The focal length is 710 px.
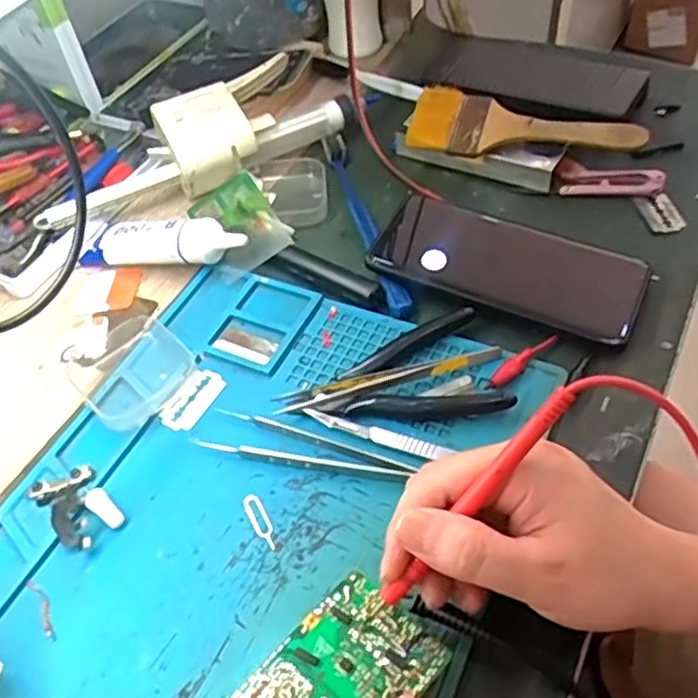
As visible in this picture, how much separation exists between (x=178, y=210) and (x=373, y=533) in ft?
0.99

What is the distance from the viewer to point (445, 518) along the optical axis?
0.902ft

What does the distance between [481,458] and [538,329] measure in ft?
0.51

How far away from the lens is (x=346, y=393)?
399 mm

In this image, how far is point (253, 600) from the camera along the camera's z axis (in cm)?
33.7

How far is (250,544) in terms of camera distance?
355 mm

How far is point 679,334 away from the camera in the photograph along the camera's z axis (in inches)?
16.33

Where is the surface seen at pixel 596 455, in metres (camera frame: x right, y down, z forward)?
(0.128, 0.055, 0.369)

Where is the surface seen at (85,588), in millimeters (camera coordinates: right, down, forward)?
(-128, 117, 346)

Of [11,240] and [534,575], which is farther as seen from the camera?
[11,240]

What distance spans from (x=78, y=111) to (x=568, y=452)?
1.634 feet

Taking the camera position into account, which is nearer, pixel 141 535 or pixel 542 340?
pixel 141 535

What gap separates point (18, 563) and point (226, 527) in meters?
0.10

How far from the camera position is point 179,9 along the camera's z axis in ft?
2.44

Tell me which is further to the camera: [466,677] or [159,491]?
[159,491]

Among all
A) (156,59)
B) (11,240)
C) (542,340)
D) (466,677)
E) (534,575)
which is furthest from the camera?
(156,59)

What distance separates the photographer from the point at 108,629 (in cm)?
33.3

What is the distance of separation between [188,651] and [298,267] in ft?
0.80

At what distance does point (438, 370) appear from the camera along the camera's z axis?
0.40m

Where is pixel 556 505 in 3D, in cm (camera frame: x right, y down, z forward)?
(8.0, 6.0, 27.3)

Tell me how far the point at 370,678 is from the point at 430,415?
0.14 metres

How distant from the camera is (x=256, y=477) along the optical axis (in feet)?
1.24

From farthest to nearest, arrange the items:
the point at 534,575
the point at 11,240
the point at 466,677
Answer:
the point at 11,240 > the point at 466,677 > the point at 534,575
